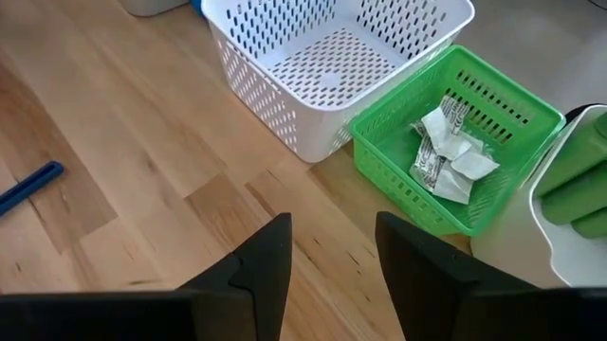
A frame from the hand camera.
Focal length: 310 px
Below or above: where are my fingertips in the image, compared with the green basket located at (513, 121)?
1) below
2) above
1

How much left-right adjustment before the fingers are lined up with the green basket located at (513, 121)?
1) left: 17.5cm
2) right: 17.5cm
2

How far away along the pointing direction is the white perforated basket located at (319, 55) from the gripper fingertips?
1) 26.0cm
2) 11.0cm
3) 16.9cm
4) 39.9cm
1

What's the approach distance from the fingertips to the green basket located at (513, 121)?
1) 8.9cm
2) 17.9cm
2

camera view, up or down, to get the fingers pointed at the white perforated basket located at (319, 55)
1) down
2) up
2

